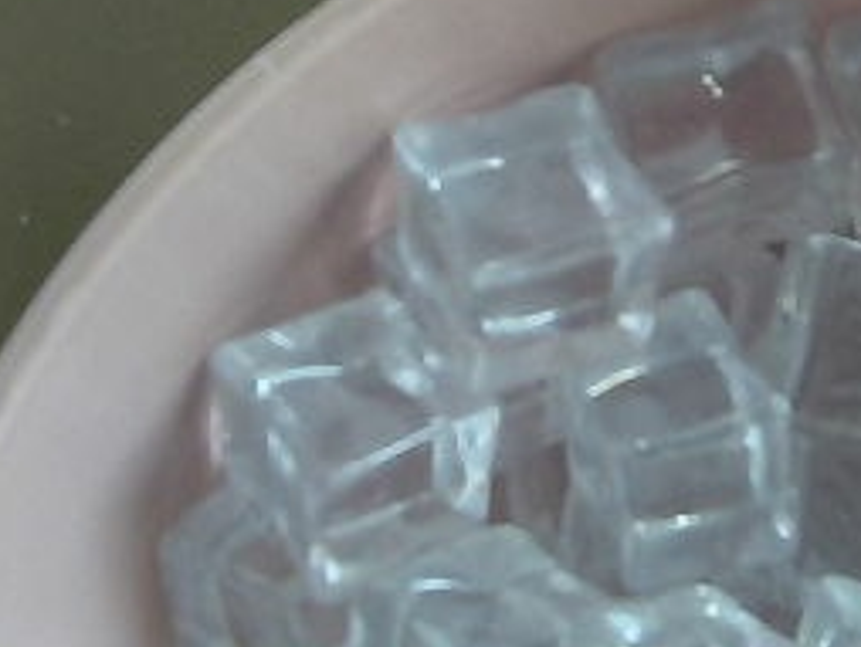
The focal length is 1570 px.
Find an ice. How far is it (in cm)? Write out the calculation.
Location: (337, 442)
Opposite edges: (292, 322), (417, 547)
Apparent span = sqrt((417 - 292)^2 + (547 - 322)^2) = 257 px
Real span: about 2.7 cm
Distance from the camera = focal length * real span / apparent span = 1570 * 2.7 / 257 = 16.5 cm
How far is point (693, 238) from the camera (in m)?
0.168
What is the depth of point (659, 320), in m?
0.166
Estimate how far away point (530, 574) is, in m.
0.165
